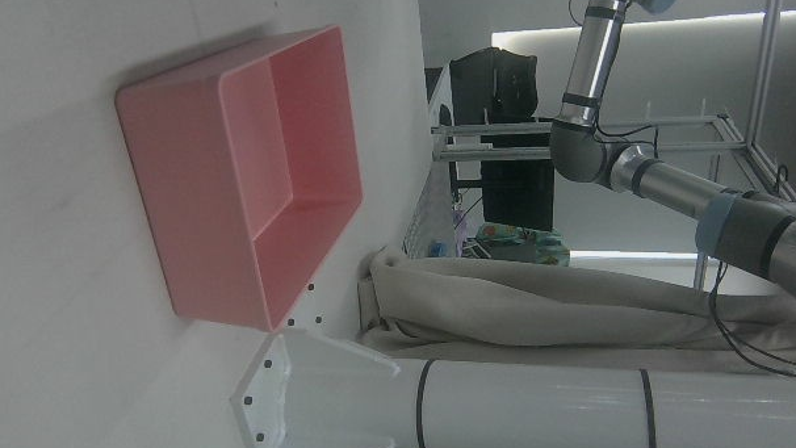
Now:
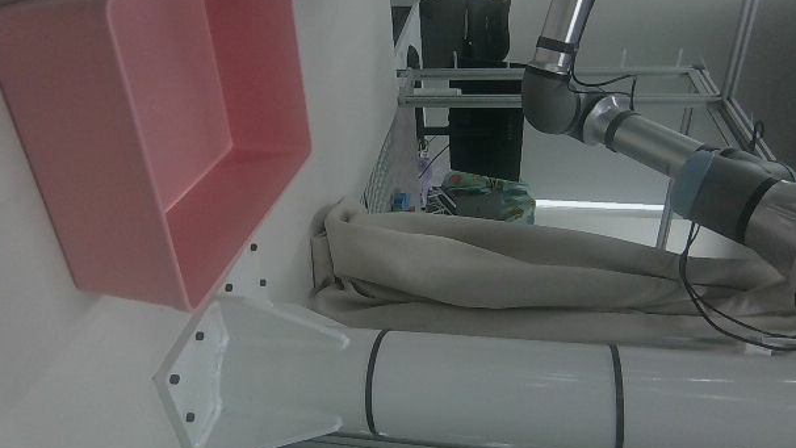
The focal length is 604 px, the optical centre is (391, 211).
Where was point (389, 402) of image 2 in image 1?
[438, 424]
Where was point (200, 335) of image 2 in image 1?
[268, 363]
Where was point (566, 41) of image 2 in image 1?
[590, 96]
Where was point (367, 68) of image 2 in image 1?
[404, 127]
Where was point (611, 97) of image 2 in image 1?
[635, 146]
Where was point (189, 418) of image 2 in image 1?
[259, 438]
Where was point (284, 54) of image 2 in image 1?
[339, 116]
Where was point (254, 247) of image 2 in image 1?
[311, 287]
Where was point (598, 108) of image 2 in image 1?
[623, 157]
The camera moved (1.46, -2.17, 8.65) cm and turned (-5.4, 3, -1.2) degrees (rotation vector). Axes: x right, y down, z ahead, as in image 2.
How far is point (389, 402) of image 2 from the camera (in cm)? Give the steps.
Same point in image 1: (438, 424)
Lens distortion: small
Corrected for the turn = (438, 424) rotated by (5.4, -3, 1.2) degrees = (402, 362)
Shift in y = 362 - 402 = -40 px
Pixels from centre = 362 - 211 = 151 px
Depth = (focal length * move down - pixels from centre * move ahead) / shift = (604 * (-2.17) - 151 * 8.65) / (-40) = (-1310.68 - 1306.15) / (-40) = -2616.83 / (-40) = 65.4 cm
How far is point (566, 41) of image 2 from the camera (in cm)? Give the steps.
Same point in image 1: (590, 96)
Lens distortion: small
Corrected for the turn = (590, 96) rotated by (5.4, -3, 1.2) degrees = (562, 42)
Shift in x = 562 - 566 = -4 px, too small to triangulate
Estimated depth: about 121.4 cm
